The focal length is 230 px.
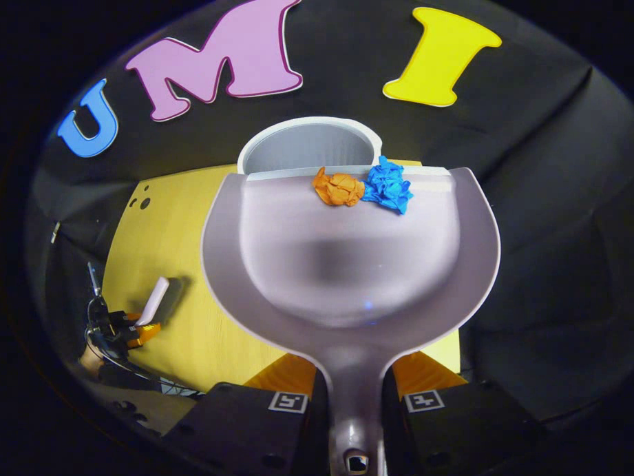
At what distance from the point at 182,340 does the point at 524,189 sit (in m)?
0.78

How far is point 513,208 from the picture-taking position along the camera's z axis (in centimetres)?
31.0

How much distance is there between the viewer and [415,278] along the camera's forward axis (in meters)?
0.14

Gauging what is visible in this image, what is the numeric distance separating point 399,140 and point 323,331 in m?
0.37

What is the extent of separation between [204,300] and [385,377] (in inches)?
16.08

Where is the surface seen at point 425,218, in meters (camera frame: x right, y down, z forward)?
(0.082, -0.018, 0.153)

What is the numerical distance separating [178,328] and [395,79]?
2.030 feet

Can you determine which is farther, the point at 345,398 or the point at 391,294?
the point at 391,294

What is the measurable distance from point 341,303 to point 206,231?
106mm

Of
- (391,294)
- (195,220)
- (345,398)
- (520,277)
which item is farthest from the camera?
(195,220)

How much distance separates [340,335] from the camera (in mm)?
125

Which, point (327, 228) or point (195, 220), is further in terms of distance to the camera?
point (195, 220)

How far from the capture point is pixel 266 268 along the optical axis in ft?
0.53

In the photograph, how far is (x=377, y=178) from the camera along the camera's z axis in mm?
156

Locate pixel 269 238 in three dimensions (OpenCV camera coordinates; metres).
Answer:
(-0.037, 0.000, 0.169)

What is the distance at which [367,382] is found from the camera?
0.08m

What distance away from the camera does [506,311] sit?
12.80 inches

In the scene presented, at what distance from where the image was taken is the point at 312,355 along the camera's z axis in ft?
0.33

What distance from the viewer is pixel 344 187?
16.0 cm

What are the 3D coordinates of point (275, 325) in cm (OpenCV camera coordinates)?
(-2.7, 5.9, 12.2)

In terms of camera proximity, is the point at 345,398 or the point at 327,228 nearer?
the point at 345,398

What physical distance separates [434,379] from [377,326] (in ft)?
0.20

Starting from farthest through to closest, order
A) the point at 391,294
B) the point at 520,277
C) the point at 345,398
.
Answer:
1. the point at 520,277
2. the point at 391,294
3. the point at 345,398
